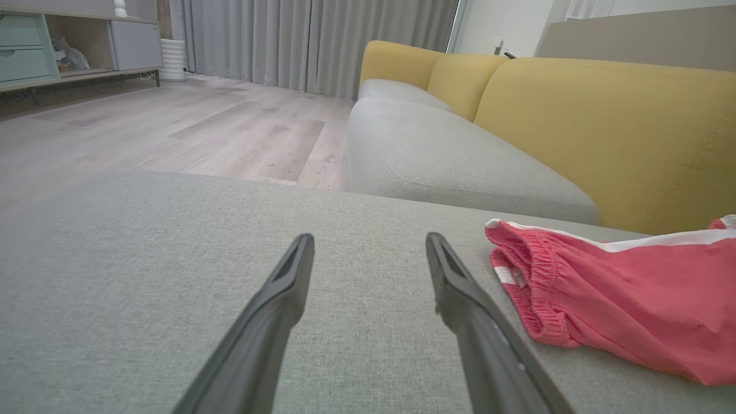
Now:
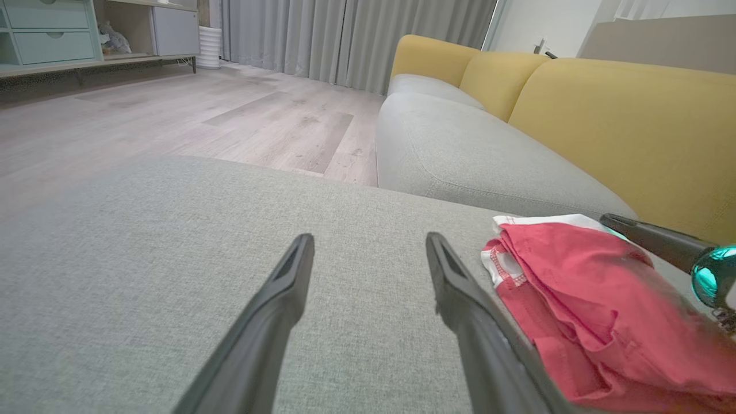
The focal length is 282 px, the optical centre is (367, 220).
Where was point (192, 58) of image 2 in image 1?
[155, 72]
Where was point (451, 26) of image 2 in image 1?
[416, 30]
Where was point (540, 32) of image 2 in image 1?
[499, 33]
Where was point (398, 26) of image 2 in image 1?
[364, 32]
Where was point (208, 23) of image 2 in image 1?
[170, 35]
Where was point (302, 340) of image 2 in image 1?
hidden
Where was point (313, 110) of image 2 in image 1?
[284, 119]
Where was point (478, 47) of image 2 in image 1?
[443, 50]
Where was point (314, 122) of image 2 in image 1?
[285, 131]
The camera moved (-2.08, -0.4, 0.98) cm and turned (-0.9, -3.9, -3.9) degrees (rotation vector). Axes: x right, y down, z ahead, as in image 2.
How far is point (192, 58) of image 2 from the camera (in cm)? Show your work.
Same point in image 1: (155, 72)
Lens distortion: too large to triangulate
Depth ≈ 234.3 cm
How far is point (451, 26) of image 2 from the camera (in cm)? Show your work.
Same point in image 1: (416, 30)
Lens distortion: small
Without the rotation = (416, 30) rotated by (0.9, 3.9, 3.9) degrees = (450, 25)
Parallax in x = 450 − 451 = -1 px, too small to triangulate
Depth ≈ 301.3 cm
